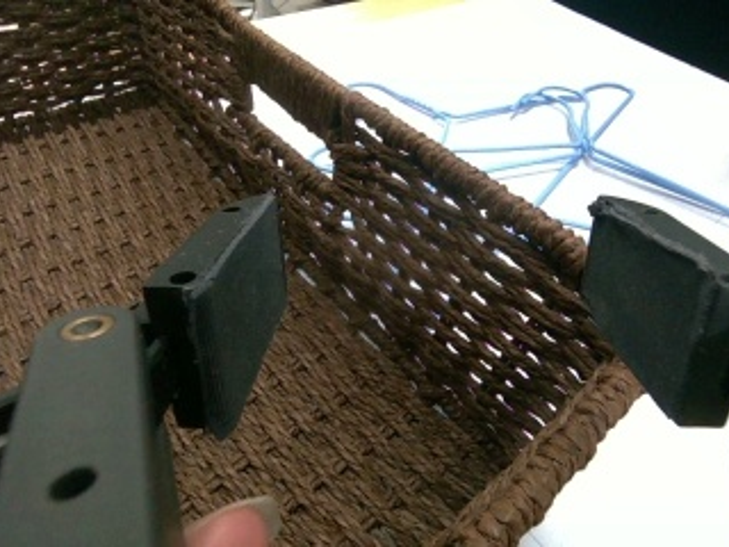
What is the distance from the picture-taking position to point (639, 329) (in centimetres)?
9.1

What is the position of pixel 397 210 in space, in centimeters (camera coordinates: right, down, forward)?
(1.4, -2.6, 20.2)

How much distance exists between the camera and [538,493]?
0.303 ft

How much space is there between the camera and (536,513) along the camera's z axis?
0.092 metres

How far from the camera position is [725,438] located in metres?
0.232

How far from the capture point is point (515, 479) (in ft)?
0.314

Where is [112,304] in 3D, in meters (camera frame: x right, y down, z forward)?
(-0.124, 0.015, 0.254)

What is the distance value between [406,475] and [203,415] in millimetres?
145

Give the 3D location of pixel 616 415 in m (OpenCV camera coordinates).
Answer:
(0.055, 0.031, 0.105)

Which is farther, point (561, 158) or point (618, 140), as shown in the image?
point (618, 140)

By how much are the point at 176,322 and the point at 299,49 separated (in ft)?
1.492

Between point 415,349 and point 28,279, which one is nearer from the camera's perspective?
point 415,349

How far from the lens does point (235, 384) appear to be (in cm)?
8.9

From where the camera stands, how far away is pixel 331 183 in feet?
0.755

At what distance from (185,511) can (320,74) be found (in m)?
0.184

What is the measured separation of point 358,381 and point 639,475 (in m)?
0.136

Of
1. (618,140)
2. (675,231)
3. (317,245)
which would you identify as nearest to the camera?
(675,231)

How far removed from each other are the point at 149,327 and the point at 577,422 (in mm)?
86

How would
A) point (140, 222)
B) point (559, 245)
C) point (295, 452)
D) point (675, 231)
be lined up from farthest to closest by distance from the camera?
1. point (140, 222)
2. point (295, 452)
3. point (559, 245)
4. point (675, 231)

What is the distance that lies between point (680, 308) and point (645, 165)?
37.6cm

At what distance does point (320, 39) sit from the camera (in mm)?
491

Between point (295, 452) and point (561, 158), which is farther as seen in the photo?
point (561, 158)

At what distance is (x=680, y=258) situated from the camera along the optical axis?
0.079m
